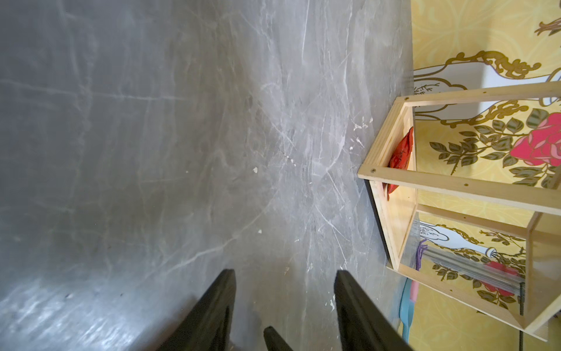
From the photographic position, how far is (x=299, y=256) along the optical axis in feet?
0.695

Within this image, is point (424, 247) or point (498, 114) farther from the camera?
point (424, 247)

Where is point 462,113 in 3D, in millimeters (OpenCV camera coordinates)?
(411, -120, 444)

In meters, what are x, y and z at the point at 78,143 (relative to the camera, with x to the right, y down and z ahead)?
(-0.089, -0.011, 0.086)

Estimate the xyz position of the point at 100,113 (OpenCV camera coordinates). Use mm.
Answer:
(-83, -25, 90)

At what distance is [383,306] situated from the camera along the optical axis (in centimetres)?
49.6

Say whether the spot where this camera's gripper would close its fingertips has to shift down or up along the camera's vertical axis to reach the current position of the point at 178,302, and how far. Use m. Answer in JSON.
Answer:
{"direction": "down", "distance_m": 0.029}

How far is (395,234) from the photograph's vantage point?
40.6cm

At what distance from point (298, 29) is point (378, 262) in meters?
0.428

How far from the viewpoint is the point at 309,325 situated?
0.808 ft

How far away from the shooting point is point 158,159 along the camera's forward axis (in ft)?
0.353

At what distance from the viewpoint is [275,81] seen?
15.7cm

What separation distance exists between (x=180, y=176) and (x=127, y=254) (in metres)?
0.046

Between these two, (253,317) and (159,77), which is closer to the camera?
(159,77)

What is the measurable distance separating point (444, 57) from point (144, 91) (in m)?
0.528

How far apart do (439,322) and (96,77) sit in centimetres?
104.6

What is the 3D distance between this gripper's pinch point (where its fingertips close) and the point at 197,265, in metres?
0.068

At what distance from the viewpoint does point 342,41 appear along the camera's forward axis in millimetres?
215

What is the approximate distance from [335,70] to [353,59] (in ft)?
0.139

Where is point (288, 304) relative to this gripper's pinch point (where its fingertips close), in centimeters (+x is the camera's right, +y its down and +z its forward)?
(0.7, 8.4, 11.4)

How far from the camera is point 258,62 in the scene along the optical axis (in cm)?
14.4

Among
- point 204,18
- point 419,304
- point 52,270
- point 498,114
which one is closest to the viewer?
point 52,270

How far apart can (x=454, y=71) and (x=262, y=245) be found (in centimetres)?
50.5

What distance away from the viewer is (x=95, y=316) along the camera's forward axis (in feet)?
0.320

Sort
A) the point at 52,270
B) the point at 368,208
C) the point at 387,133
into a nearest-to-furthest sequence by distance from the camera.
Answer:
the point at 52,270, the point at 387,133, the point at 368,208

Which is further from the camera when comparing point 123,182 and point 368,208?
point 368,208

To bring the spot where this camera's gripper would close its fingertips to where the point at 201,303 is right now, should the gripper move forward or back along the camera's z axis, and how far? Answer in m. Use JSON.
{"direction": "back", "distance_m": 0.024}
